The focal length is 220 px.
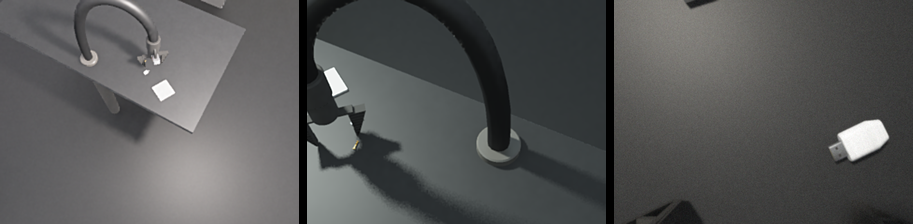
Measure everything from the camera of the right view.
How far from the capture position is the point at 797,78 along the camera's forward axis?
111mm

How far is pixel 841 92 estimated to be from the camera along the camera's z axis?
4.35 inches

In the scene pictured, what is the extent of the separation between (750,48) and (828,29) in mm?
40

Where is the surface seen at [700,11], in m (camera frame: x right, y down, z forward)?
(-0.032, -0.051, 0.112)

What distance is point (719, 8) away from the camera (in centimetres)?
11.2

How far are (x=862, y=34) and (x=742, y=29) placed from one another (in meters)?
0.060

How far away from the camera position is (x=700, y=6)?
11.2 cm

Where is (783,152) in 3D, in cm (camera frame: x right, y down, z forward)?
(1.0, 2.0, 11.0)

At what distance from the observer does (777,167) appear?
0.110 m

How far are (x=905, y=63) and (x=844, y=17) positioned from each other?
0.125ft

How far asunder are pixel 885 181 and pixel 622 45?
14.9 centimetres

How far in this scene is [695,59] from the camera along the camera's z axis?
0.365ft

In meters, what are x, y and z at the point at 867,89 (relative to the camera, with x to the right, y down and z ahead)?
(0.052, -0.011, 0.110)

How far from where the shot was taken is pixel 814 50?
111 millimetres

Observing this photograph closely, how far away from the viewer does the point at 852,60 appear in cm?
11.1

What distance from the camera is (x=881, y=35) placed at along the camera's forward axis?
11.1 cm
